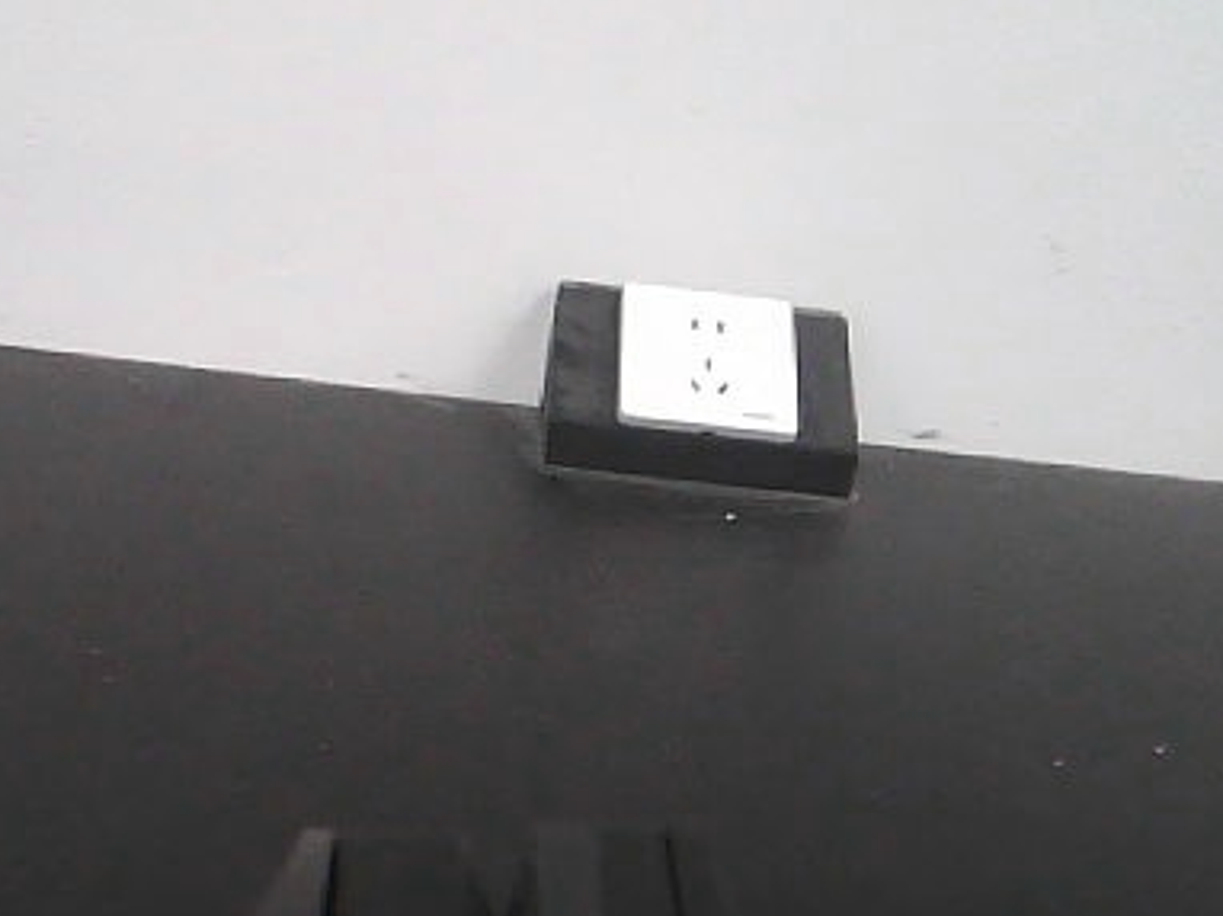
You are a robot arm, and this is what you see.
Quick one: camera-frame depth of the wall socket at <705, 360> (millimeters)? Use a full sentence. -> The range from the camera to the wall socket at <705, 360> is 754 mm.
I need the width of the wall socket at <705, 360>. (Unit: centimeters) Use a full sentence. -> Side to side, the width of the wall socket at <705, 360> is about 8.6 cm.
